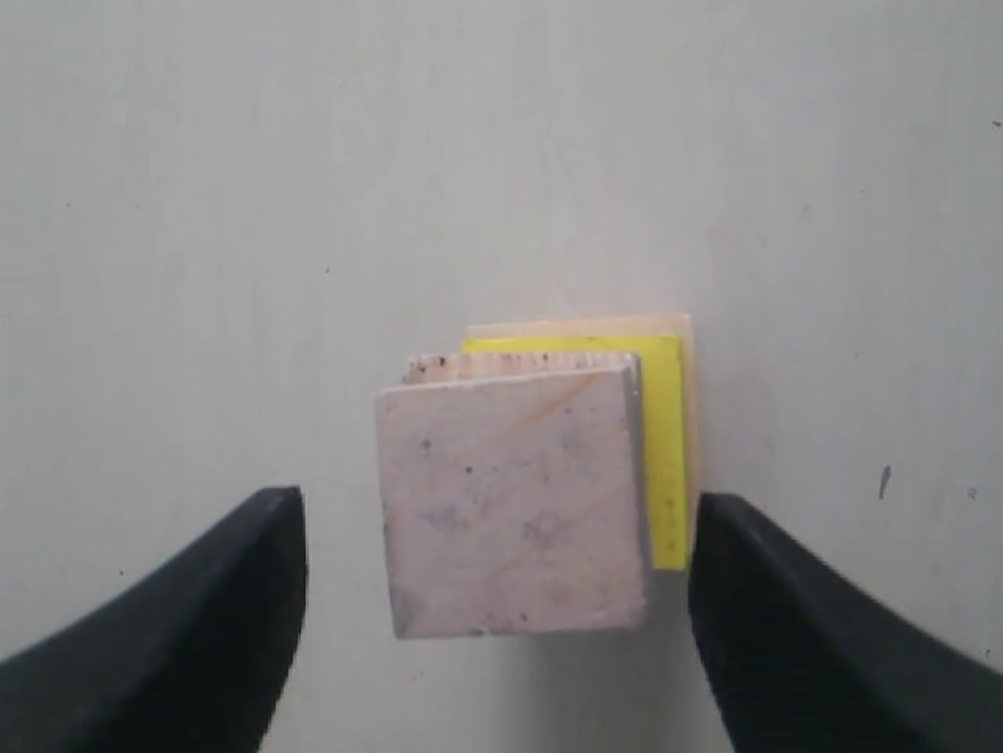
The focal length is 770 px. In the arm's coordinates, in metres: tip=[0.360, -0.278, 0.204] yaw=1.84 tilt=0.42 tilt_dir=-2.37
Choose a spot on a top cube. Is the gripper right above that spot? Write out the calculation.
Top cube: at (516, 502)
Where the gripper would land: (509, 547)
Gap right in the picture ≈ 0.001 m
Gap up in the picture ≈ 0.007 m
Picture right, in the arm's axes = (cos(yaw), sin(yaw)) = (cos(1.84), sin(1.84)) = (-0.266, 0.964)
Picture up, in the arm's axes = (-sin(yaw), cos(yaw)) = (-0.964, -0.266)
Move = gap right * picture right + gap up * picture up = 0.001 * (-0.266, 0.964) + 0.007 * (-0.964, -0.266) = (-0.007, -0.001) m
Goal = tip + move = (0.360, -0.278) + (-0.007, -0.001) = (0.353, -0.279) m
Length of the move = sqrt((-0.007)^2 + (-0.001)^2) = 0.007 m
Lined up (within 0.02 m)? 0.007 < 0.02, so yes
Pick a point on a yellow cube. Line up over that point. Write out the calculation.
Yellow cube: at (669, 455)
Where the gripper would land: (509, 547)
Gap right in the picture ≈ 0.024 m
Gap up in the picture ≈ 0.003 m
Picture right, in the arm's axes = (cos(yaw), sin(yaw)) = (cos(1.84), sin(1.84)) = (-0.266, 0.964)
Picture up, in the arm's axes = (-sin(yaw), cos(yaw)) = (-0.964, -0.266)
Move = gap right * picture right + gap up * picture up = 0.024 * (-0.266, 0.964) + 0.003 * (-0.964, -0.266) = (-0.009, 0.022) m
Goal = tip + move = (0.360, -0.278) + (-0.009, 0.022) = (0.351, -0.256) m
Length of the move = sqrt((-0.009)^2 + 0.022^2) = 0.024 m
Lined up before moving (within 0.02 m)? 0.024 >= 0.02, so no
